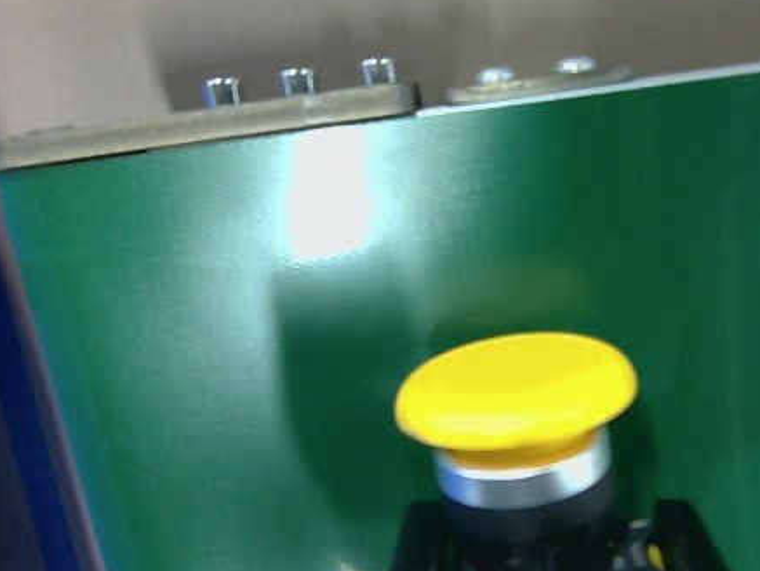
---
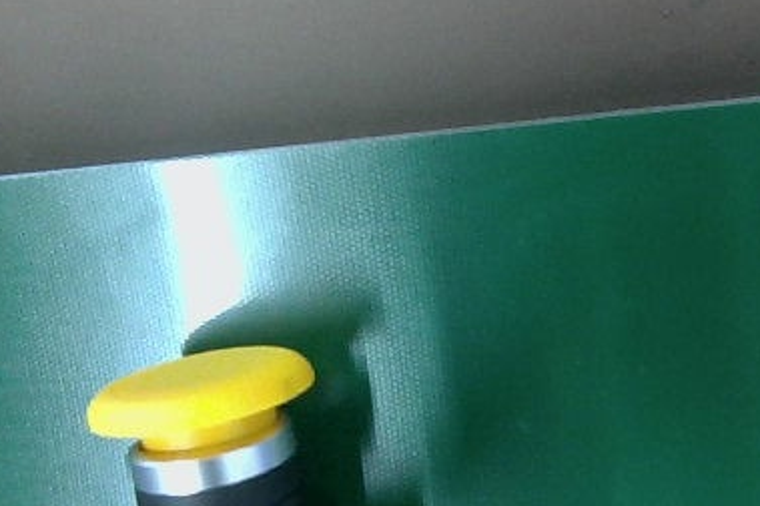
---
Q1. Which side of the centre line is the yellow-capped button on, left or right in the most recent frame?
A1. Left

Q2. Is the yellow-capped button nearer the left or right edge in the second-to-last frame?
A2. Right

